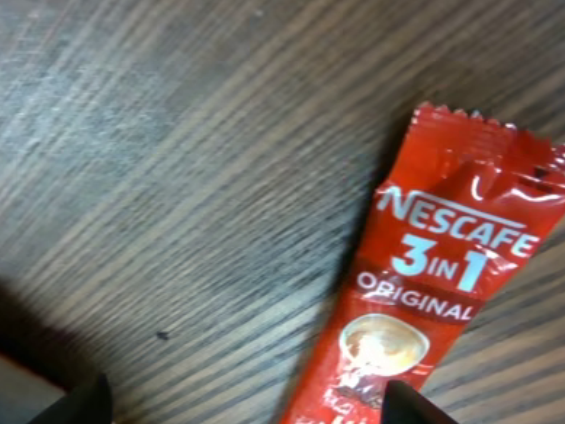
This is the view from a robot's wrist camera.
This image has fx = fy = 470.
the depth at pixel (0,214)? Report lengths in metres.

Approx. 0.112 metres

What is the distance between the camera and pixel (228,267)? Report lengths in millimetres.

Approx. 112 millimetres

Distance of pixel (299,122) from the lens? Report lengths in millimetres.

Approx. 92 millimetres

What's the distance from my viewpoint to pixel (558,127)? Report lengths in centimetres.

Approx. 8.7 centimetres

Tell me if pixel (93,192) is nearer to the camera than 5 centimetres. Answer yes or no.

No

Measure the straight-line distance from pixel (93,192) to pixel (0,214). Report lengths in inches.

Approx. 1.1 inches

